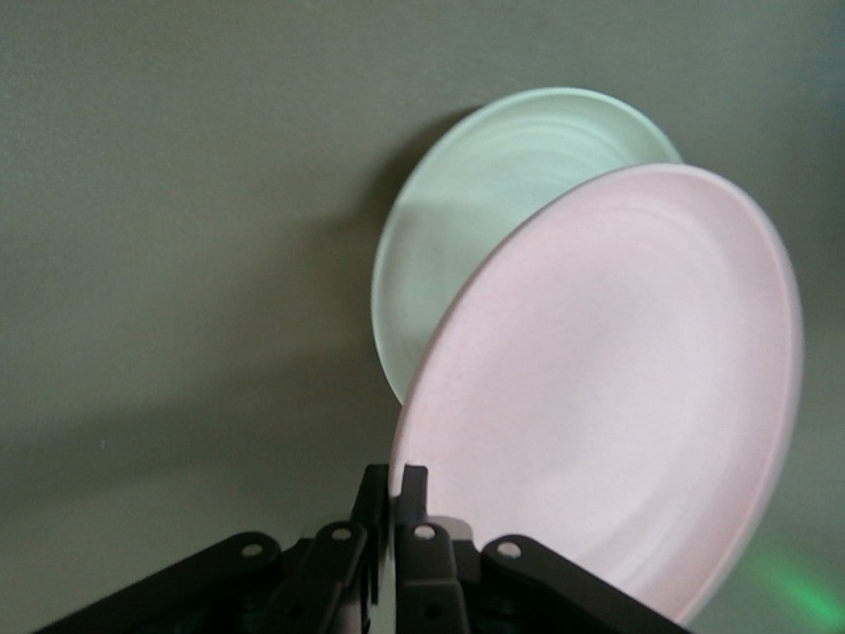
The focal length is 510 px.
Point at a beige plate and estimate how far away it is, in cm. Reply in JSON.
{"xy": [461, 225], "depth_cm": 24.0}
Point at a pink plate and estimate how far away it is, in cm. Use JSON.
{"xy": [621, 396], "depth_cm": 18.5}
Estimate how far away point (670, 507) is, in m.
0.209
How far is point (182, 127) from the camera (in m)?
0.203
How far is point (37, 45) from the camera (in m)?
0.181
